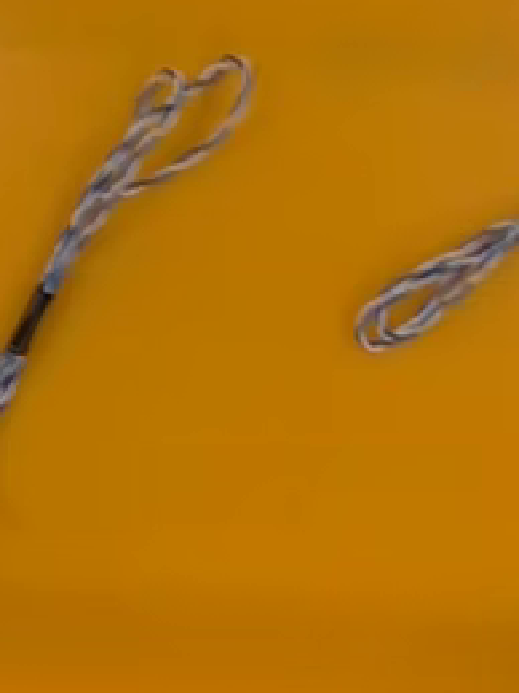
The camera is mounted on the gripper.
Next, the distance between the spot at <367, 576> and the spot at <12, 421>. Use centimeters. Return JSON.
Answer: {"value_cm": 11.1}
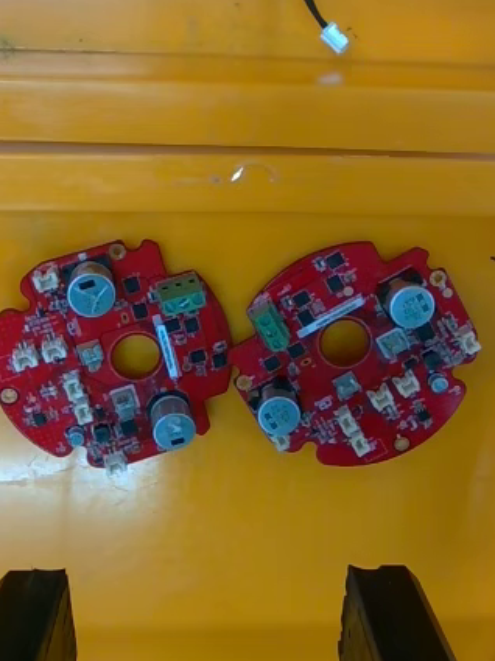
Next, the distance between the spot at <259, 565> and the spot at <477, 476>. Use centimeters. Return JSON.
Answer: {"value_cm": 11.0}
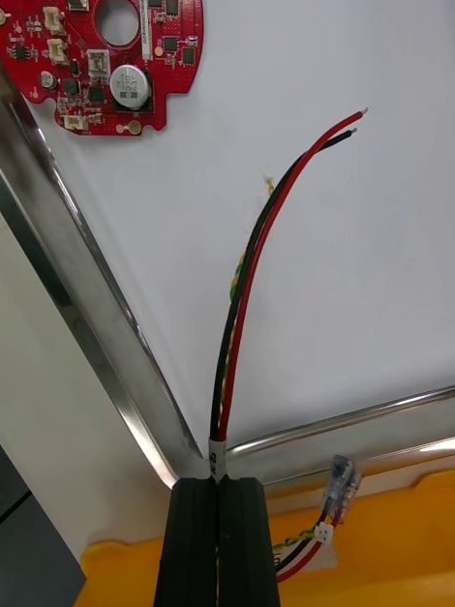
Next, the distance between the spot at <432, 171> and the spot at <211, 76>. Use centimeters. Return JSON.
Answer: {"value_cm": 11.1}
